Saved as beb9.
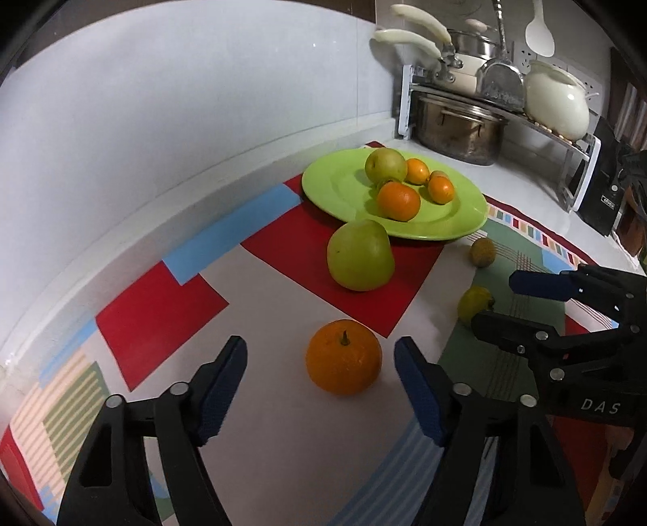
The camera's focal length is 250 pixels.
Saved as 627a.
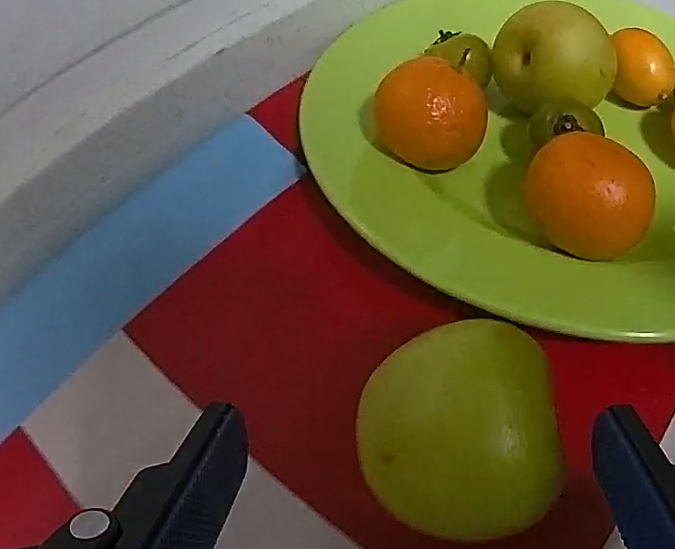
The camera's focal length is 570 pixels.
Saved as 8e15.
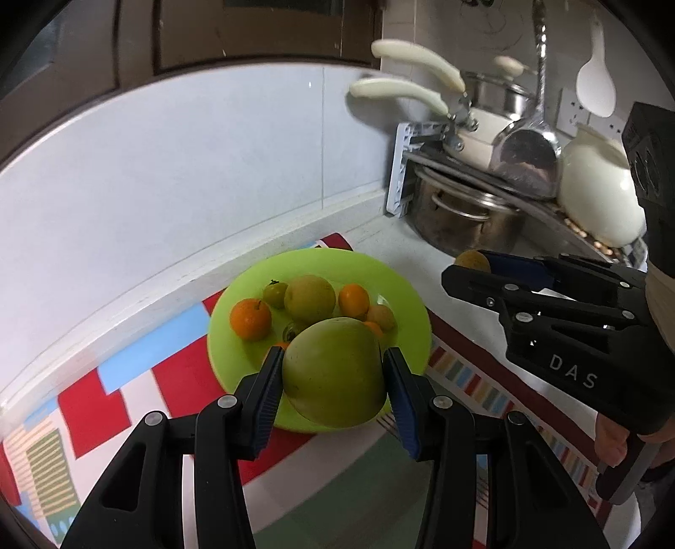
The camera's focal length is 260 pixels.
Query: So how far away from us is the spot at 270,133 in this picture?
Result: Roughly 236 mm from the viewpoint.
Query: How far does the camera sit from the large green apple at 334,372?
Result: Close to 91 mm.
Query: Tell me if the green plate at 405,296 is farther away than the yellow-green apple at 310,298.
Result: Yes.
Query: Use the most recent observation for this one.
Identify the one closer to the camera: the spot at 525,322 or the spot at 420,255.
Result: the spot at 525,322
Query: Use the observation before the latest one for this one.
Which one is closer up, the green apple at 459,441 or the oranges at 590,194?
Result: the green apple
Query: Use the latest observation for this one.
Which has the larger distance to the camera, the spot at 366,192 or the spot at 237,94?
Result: The spot at 366,192 is farther.
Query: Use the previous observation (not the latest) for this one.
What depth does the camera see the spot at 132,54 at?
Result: I'd say 189 mm.
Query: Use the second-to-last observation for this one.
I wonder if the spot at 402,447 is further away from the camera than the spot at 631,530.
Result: Yes.
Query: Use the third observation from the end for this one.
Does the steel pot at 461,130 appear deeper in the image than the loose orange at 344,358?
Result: Yes.
